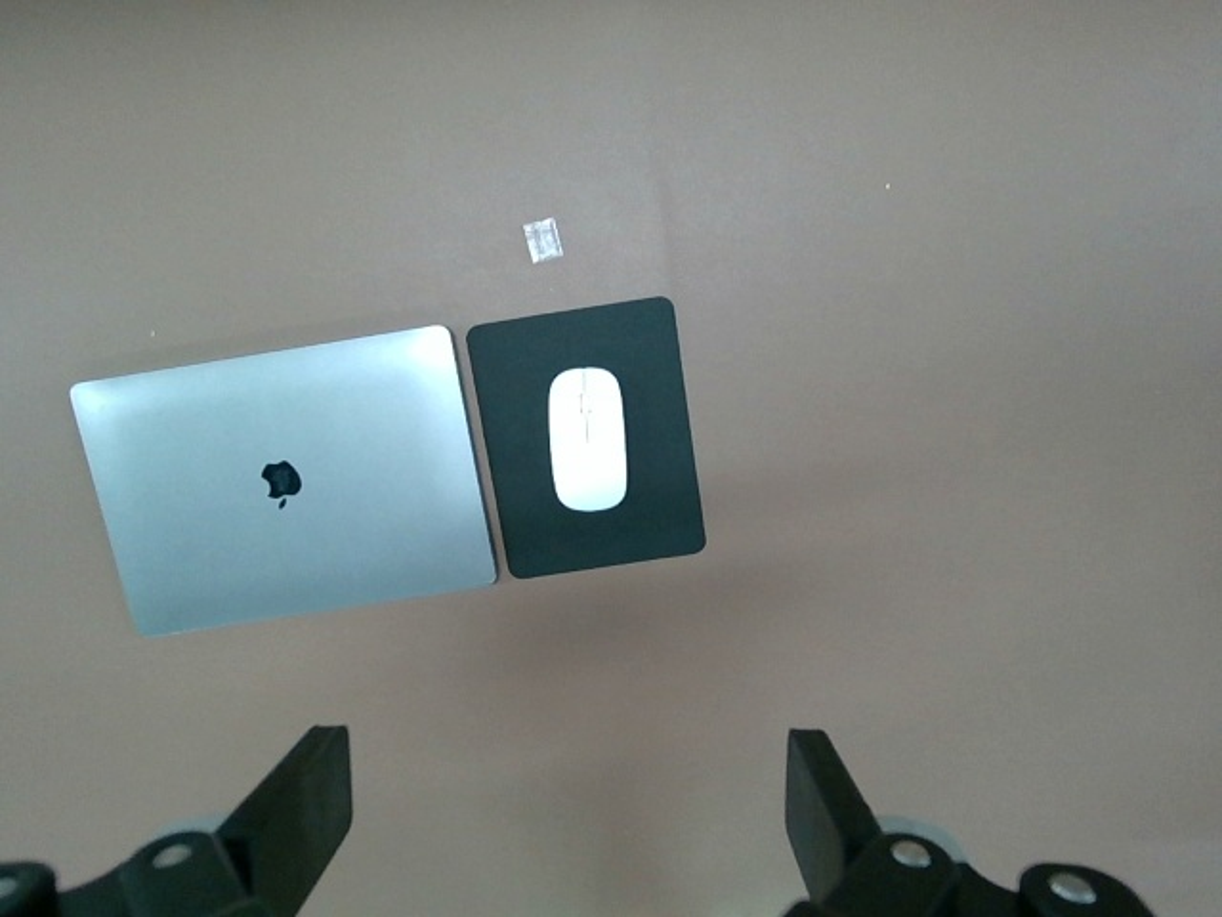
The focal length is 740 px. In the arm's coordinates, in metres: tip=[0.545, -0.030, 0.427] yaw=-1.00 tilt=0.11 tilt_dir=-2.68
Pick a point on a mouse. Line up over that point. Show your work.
Mouse: at (590, 440)
Where the gripper would land: (609, 443)
Offset right in the image ≈ -0.014 m
Offset up in the image ≈ 0.003 m
Image right, in the arm's axes = (cos(yaw), sin(yaw)) = (cos(-1.00), sin(-1.00)) = (0.540, -0.841)
Image up, in the arm's axes = (-sin(yaw), cos(yaw)) = (0.841, 0.540)
Move = offset right · image right + offset up · image up = -0.014 · (0.540, -0.841) + 0.003 · (0.841, 0.540) = (-0.005, 0.013) m
Goal = tip + move = (0.545, -0.030) + (-0.005, 0.013) = (0.540, -0.017) m
Length of the move = √((-0.005)² + 0.013²) = 0.014 m
Already lined up (within 0.02 m)? 0.014 < 0.02, so yes
